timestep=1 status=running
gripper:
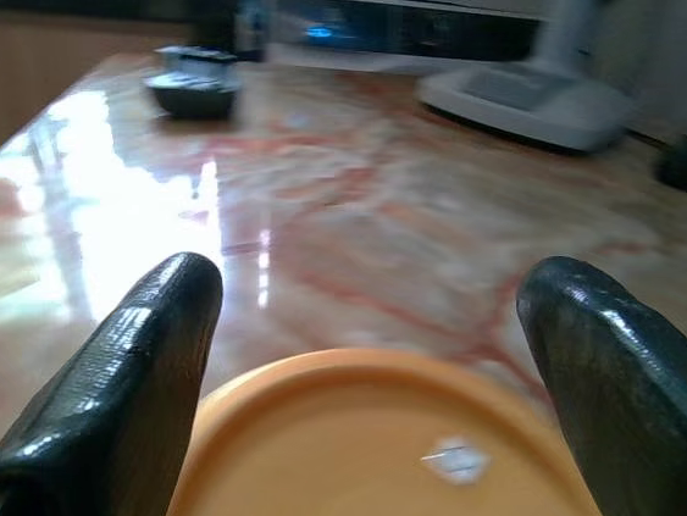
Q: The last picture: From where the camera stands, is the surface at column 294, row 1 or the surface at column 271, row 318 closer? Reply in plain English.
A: The surface at column 271, row 318 is the nearer one.
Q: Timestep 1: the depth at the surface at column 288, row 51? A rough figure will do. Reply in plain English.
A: Roughly 851 millimeters from the viewpoint.
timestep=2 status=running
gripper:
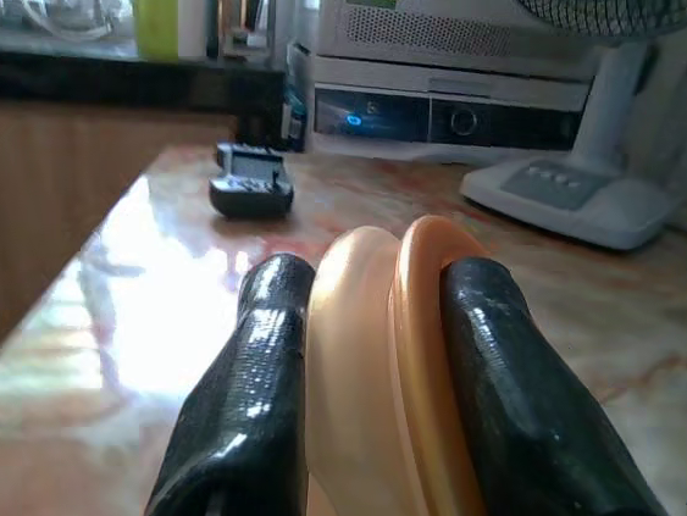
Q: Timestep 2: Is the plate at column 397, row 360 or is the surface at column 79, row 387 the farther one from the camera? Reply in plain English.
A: The surface at column 79, row 387, by depth.
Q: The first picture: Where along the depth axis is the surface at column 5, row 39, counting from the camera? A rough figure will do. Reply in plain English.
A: Its depth is about 838 millimeters.
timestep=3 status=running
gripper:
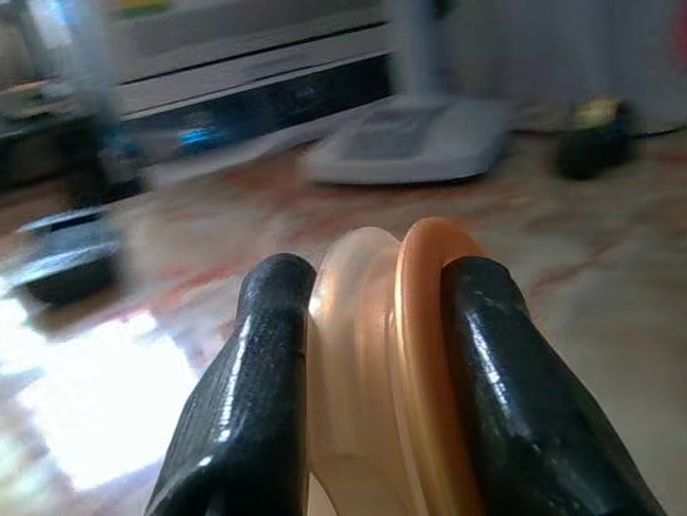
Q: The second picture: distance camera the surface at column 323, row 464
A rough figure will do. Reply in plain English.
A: Roughly 78 millimeters from the viewpoint.
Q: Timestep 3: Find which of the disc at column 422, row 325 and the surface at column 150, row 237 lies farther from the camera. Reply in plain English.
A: The surface at column 150, row 237 lies farther out.
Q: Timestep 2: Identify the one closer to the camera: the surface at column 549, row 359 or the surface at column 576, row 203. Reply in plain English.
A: The surface at column 549, row 359 is nearer the lens.
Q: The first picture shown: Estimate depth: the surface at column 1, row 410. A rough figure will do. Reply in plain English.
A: It's roughly 197 millimeters from the lens.
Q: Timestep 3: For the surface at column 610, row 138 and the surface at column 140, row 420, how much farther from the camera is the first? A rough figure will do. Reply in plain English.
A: Roughly 165 millimeters farther from the camera.
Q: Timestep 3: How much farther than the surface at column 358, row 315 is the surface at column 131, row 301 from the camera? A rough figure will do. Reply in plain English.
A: The gap is 341 millimeters.
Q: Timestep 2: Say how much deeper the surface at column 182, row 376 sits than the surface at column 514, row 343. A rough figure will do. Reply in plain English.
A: Something like 227 millimeters.
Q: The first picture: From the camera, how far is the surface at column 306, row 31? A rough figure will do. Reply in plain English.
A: I'd say 841 millimeters.
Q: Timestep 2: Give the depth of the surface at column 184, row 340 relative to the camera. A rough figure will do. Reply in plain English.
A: The depth is 324 millimeters.
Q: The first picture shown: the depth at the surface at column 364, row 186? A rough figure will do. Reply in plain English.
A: Roughly 412 millimeters from the viewpoint.
